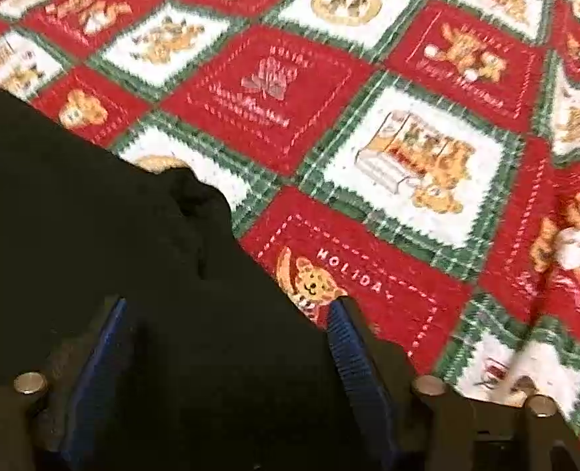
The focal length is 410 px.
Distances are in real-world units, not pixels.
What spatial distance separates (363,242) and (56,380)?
0.124 metres

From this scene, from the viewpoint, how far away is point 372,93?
20.4 centimetres

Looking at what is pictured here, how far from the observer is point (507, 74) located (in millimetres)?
209

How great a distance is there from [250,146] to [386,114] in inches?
2.78

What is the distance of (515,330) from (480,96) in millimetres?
127

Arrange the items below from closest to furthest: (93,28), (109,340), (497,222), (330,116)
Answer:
(109,340), (497,222), (330,116), (93,28)

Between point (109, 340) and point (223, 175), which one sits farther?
point (223, 175)

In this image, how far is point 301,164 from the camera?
0.184m

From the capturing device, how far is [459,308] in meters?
0.147

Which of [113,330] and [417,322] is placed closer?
[113,330]

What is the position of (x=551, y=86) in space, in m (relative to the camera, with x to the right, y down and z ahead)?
(0.163, -0.083, 0.201)

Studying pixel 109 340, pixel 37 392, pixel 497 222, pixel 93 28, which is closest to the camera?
pixel 37 392

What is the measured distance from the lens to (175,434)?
0.364 ft

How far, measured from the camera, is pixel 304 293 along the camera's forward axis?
154 mm

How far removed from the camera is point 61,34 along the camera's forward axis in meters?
0.268

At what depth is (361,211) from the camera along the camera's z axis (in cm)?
17.1

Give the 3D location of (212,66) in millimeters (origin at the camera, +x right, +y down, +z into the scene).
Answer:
(-44, -99, 224)

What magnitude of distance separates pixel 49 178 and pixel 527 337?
0.206 metres

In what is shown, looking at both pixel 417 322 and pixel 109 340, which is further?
pixel 417 322

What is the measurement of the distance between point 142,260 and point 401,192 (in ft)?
0.362

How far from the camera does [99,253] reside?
5.40 inches

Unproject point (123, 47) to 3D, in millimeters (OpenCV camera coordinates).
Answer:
(-112, -129, 245)

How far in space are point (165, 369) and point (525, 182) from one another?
0.566 ft
